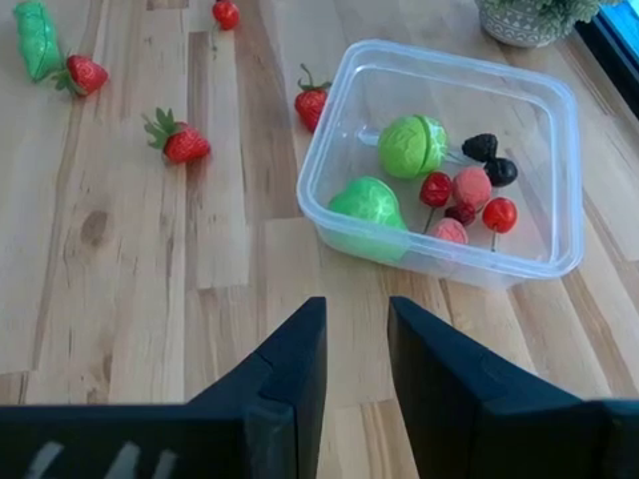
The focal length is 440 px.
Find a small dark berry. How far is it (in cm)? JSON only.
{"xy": [481, 145], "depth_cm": 33.6}
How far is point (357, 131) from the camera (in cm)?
36.3
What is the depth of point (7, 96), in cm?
35.6
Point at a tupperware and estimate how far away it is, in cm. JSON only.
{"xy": [398, 80], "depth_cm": 35.8}
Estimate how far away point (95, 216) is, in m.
0.308
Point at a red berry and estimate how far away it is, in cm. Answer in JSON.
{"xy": [498, 213], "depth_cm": 31.0}
